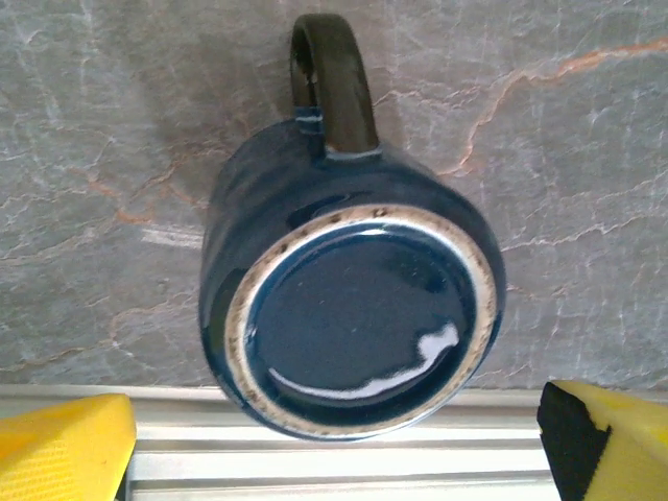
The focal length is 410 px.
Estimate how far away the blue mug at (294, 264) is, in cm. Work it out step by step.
Physical span ≈ 6.8 cm
Edges: (200, 330), (427, 172)
Span in pixels = √((427 − 200)² + (330 − 172)²) = 277 px
Distance from the camera = focal length × physical span / span in pixels = 410 × 6.8 / 277 = 10.1 cm
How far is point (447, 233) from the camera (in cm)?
9.6
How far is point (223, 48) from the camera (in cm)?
14.7
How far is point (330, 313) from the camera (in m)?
0.100
